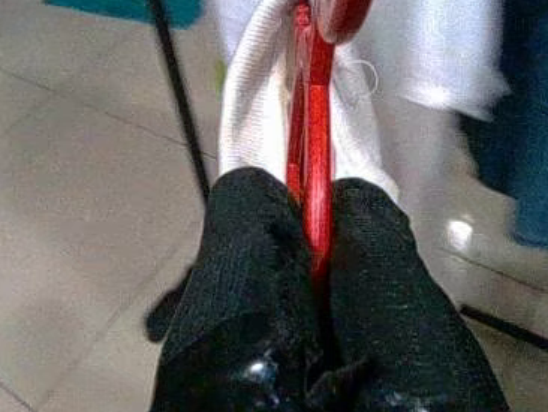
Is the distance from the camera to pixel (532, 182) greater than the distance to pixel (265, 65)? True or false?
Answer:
true
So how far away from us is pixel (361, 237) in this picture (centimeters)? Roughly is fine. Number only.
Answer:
8
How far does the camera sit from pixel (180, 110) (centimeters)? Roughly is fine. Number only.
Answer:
82
